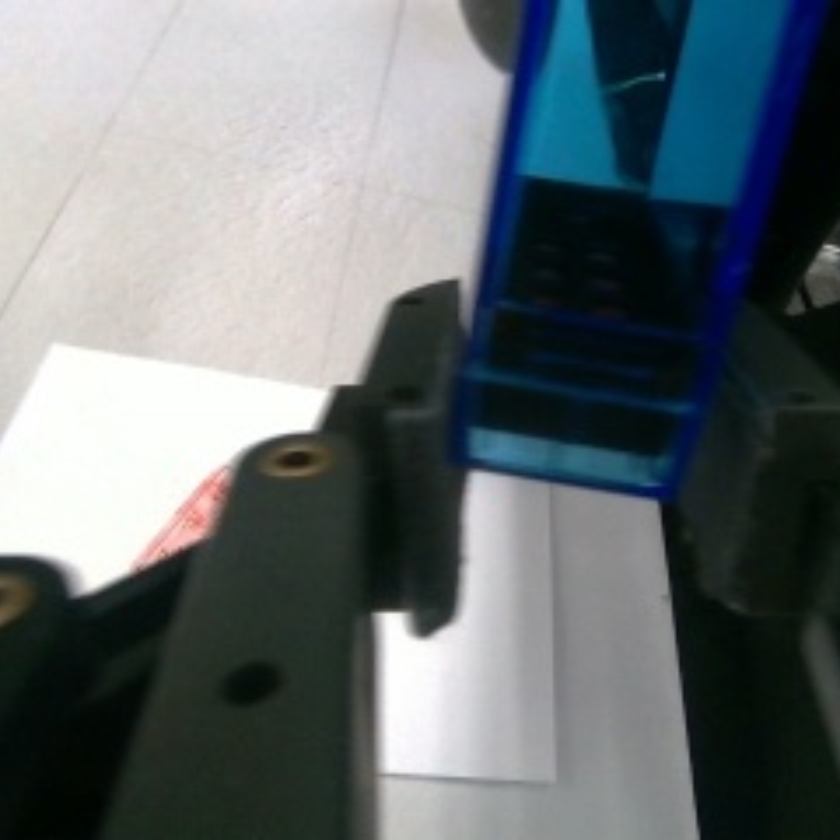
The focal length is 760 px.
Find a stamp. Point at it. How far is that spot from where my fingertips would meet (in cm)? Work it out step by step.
Where the fingertips would meet: at (548, 387), depth: about 10.8 cm
Stamp: at (631, 225), depth: about 9.0 cm
Ahead = object depth - fingertip depth = 9.0 - 10.8 = -1.8 cm
Right of the fingertips: about 0.9 cm
Down from the fingertips: about -1.8 cm
Total distance = sqrt(ahead^2 + right^2 + down^2) = sqrt((-1.8)^2 + 0.9^2 + (-1.8)^2) = 2.7 cm
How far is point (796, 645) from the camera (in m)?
0.224
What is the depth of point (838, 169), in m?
0.421
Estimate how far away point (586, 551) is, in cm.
22.3
